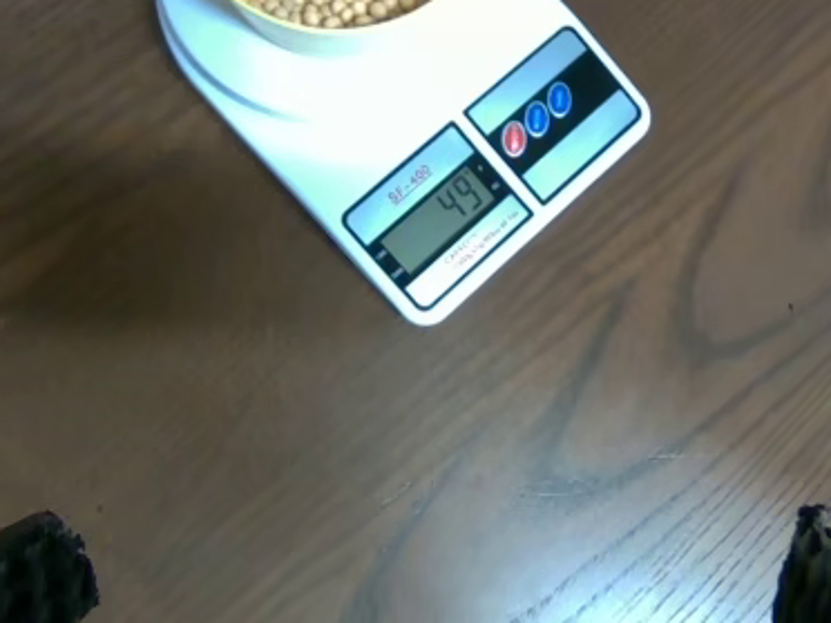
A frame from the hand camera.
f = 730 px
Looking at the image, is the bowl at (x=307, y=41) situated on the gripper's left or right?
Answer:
left
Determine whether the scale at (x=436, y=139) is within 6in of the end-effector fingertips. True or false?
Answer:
false
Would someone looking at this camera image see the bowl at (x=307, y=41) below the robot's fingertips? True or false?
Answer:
false
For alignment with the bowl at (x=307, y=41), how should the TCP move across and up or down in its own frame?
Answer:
left by 50mm / up by 43mm
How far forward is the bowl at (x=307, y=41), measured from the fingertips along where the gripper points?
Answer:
221mm
